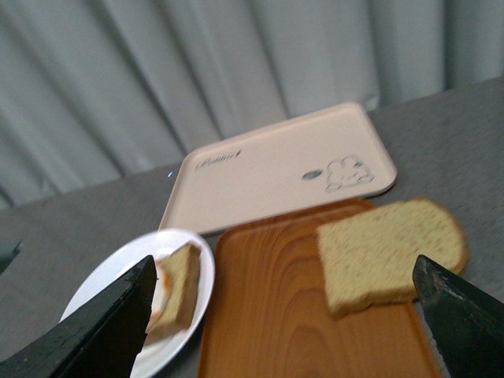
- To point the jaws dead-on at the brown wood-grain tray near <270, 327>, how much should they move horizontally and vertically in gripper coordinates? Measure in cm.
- 1.1 cm to the right / 22.3 cm down
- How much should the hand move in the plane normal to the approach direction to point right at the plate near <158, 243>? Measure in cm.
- 14.9 cm to the left / 23.0 cm down
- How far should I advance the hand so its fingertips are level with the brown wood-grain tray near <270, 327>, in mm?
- 142 mm
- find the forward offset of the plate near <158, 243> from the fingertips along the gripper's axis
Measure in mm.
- 290 mm
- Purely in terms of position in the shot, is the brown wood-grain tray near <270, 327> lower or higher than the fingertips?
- lower
